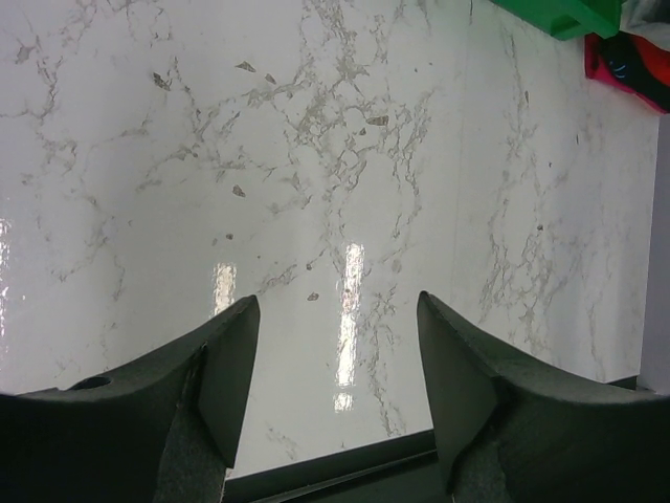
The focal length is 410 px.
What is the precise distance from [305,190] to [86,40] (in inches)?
6.73

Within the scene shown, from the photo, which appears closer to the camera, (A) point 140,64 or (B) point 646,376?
(A) point 140,64

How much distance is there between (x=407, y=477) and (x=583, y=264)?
1.302ft

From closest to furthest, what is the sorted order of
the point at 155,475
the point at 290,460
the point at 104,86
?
the point at 155,475 → the point at 104,86 → the point at 290,460

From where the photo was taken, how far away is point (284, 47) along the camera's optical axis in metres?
0.316

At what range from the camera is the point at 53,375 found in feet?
0.798

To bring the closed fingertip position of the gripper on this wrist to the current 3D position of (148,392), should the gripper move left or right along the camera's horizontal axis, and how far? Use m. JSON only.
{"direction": "left", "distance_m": 0.030}

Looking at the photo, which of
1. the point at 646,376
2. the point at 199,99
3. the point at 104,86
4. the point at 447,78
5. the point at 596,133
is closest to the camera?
the point at 104,86

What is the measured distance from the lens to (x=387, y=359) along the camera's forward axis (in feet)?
1.280

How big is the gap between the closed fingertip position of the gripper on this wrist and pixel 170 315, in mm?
175

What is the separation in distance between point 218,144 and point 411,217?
0.194m

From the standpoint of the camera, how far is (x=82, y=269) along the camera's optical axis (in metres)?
0.249

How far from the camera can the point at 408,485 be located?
0.411 metres

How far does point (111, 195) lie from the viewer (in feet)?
0.839

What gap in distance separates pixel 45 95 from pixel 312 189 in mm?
183

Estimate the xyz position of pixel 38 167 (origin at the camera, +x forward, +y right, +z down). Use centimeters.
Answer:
(23.4, -17.5, -5.0)

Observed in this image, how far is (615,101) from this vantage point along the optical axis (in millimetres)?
621

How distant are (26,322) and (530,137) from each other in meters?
0.527

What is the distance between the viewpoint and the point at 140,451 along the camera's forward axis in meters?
0.062

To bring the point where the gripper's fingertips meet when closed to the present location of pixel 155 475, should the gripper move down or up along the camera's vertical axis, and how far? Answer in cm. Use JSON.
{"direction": "down", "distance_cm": 1.9}

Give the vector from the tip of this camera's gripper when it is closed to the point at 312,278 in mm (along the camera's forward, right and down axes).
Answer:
(191, -22, 2)

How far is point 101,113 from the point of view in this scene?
0.820 feet

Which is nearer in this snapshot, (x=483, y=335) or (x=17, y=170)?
(x=483, y=335)

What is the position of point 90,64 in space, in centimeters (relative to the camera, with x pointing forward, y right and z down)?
(24.6, -15.2, -11.5)

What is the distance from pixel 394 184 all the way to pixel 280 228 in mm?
124

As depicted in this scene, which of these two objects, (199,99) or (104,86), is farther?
(199,99)

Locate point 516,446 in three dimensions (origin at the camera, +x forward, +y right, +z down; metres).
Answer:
(0.065, 0.028, 0.031)
